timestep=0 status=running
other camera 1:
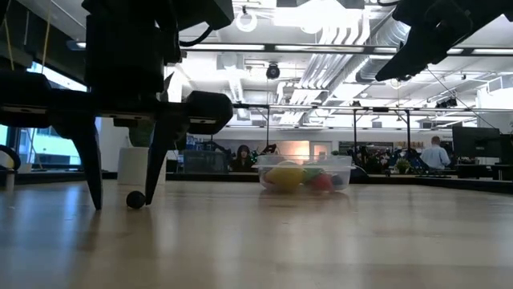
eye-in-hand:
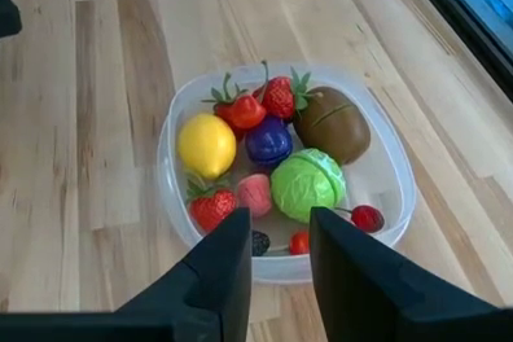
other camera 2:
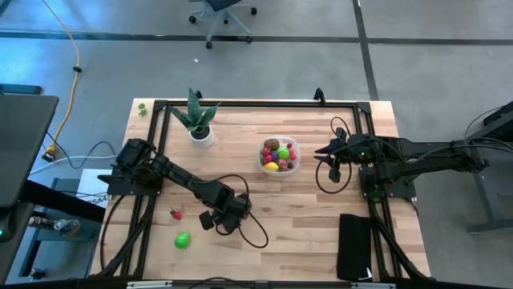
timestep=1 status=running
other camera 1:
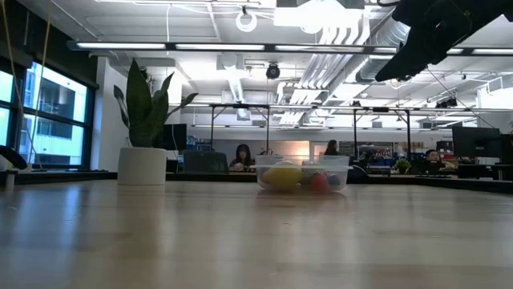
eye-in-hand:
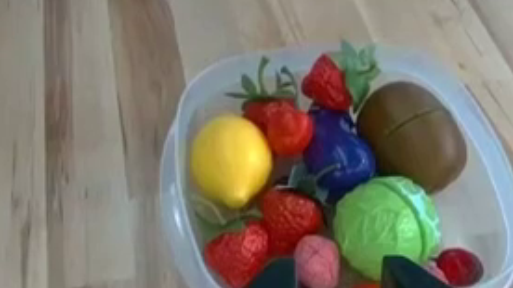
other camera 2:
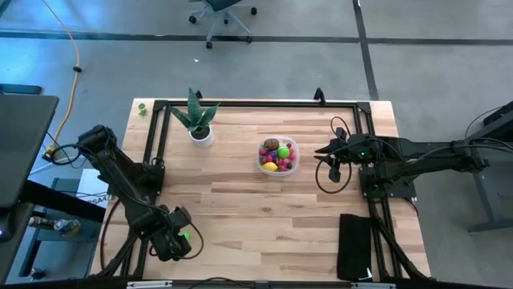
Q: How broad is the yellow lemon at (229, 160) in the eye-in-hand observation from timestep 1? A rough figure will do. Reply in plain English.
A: I'd estimate 4 centimetres.
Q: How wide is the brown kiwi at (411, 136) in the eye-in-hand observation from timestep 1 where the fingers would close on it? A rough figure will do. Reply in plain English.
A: Around 4 centimetres across.
